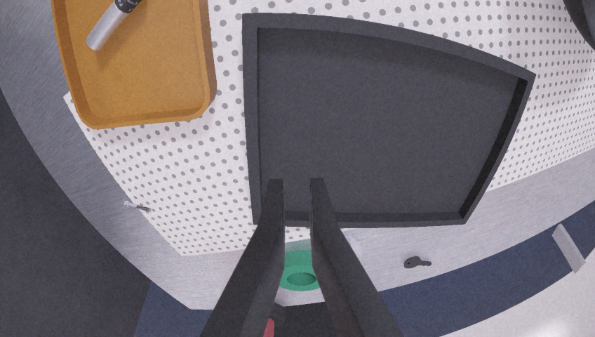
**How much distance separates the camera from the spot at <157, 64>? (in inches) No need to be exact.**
5

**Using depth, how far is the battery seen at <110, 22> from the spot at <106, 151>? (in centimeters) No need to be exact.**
12

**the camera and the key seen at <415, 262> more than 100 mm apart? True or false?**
true

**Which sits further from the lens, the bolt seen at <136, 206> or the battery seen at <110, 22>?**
bolt

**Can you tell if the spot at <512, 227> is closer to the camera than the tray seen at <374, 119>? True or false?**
false

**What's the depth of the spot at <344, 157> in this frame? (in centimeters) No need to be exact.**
18

